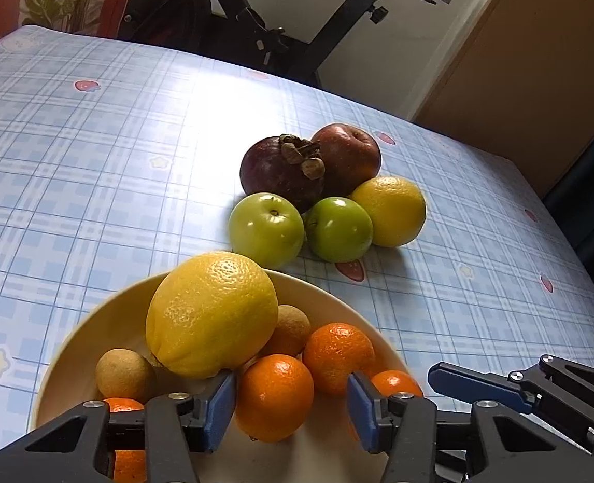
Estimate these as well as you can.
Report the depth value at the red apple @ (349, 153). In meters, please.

approximately 0.296 m

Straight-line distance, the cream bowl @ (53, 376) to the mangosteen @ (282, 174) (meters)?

approximately 0.182 m

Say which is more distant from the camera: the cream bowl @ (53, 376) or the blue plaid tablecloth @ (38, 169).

the blue plaid tablecloth

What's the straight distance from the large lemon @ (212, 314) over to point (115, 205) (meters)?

approximately 0.136 m

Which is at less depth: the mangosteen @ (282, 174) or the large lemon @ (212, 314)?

the large lemon

